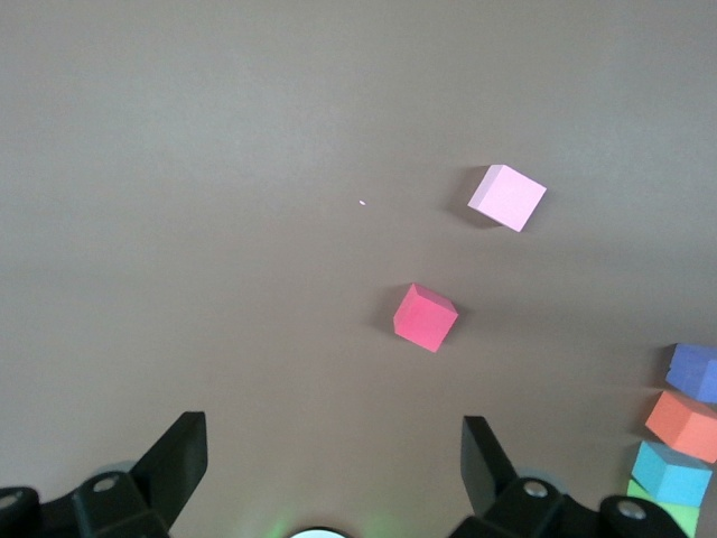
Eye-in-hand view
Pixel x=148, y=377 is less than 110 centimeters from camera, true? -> Yep.
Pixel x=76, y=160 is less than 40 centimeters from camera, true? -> Nope.
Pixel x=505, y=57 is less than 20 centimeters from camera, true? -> Nope.
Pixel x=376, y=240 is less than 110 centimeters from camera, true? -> Yep.
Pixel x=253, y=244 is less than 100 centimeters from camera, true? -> Yep.
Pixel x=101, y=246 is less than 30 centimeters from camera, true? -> Nope.
